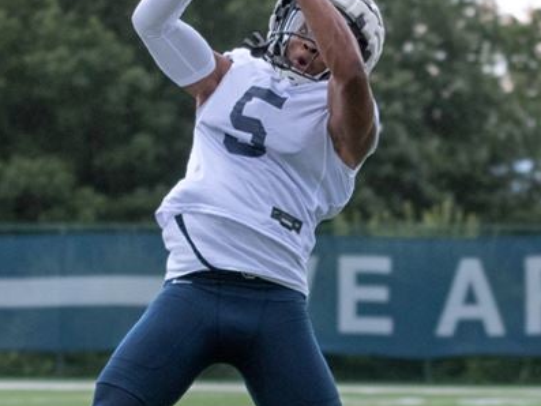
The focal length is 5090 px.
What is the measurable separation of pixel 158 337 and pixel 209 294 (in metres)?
0.24

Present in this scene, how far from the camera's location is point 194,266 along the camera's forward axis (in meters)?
14.7

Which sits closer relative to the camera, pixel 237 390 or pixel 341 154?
pixel 341 154

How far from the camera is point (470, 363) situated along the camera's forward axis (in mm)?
71327

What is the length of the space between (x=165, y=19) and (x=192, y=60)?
0.61 feet

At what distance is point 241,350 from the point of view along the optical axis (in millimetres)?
14645

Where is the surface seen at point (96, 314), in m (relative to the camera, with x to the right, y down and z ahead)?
(-2.48, 1.58, 72.19)

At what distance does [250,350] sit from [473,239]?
2201 inches

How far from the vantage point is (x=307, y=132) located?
49.0ft

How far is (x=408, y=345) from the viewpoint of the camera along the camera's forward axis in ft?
230

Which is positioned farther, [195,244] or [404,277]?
[404,277]

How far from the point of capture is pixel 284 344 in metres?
14.6

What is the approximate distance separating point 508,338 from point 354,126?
180 feet

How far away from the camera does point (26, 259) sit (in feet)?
240

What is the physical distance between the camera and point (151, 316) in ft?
47.8

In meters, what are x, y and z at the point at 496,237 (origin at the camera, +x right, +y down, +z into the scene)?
(3.14, 0.48, 70.54)

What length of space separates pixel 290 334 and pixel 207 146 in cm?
72

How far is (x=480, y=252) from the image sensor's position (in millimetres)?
70227

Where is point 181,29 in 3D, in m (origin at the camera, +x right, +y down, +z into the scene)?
(-0.26, -0.51, 14.90)

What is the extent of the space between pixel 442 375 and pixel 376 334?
1.40 metres

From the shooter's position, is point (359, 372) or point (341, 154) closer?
point (341, 154)
